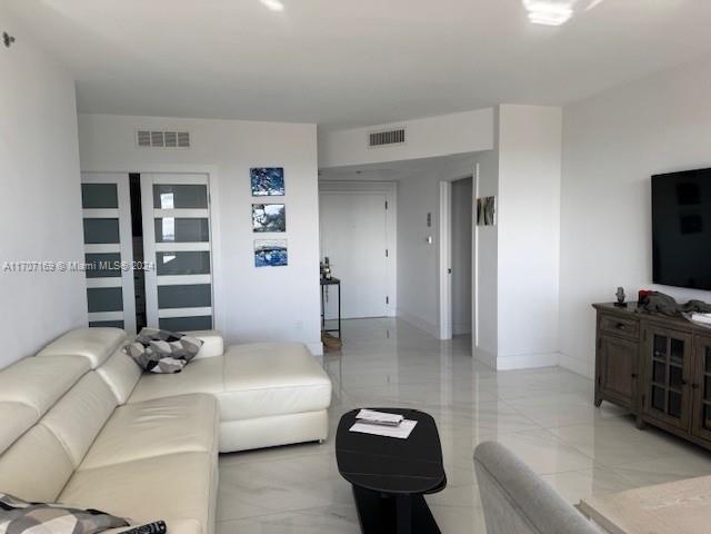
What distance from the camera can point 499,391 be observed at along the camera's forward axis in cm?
422

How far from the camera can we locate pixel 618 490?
8.57 feet

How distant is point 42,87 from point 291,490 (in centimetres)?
288

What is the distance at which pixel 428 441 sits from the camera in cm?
224

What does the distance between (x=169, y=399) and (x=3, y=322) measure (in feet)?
3.05

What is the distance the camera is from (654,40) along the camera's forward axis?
304cm

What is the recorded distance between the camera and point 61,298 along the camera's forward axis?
3.15m

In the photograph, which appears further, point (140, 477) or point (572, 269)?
point (572, 269)

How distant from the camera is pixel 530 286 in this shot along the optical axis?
15.8ft

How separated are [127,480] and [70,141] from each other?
2.61m

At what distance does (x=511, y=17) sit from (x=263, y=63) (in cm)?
166

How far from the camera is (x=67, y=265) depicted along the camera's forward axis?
327cm

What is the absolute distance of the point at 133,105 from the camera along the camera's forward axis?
438 centimetres

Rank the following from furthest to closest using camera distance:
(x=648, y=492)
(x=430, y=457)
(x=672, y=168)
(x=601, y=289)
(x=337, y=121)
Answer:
(x=337, y=121) → (x=601, y=289) → (x=672, y=168) → (x=430, y=457) → (x=648, y=492)

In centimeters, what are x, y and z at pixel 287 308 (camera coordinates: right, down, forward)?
(-77, 47, 536)

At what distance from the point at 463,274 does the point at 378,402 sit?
9.87 ft

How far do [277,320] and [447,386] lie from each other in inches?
79.8

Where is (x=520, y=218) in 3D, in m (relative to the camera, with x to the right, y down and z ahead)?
(1.63, -0.48, 4.73)

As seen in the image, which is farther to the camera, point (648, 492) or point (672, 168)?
point (672, 168)

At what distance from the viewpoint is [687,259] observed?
333 centimetres

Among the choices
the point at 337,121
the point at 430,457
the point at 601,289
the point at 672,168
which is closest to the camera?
the point at 430,457

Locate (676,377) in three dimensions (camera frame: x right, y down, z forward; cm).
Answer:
(205, 71, 305)

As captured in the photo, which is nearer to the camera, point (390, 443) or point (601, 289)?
point (390, 443)
